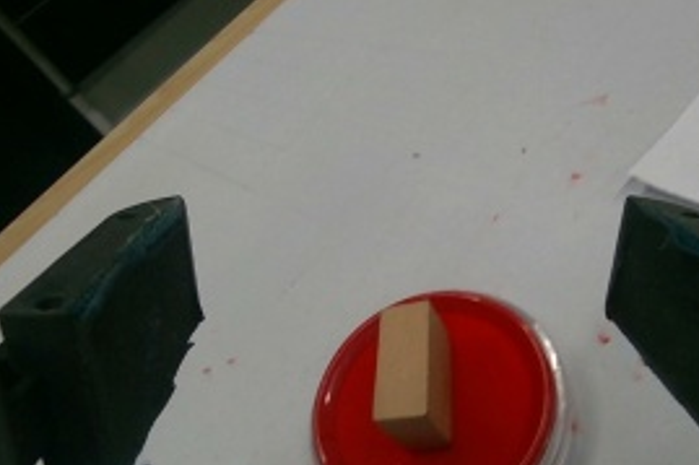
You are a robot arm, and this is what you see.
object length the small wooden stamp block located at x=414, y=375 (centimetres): 4.0
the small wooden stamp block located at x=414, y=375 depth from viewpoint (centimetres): 14.8
